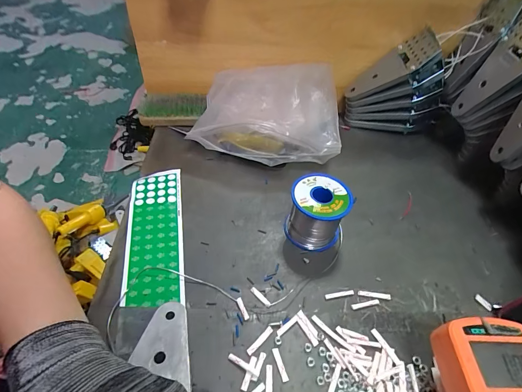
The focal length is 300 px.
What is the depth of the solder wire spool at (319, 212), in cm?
34.7
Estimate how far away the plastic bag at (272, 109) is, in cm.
44.0
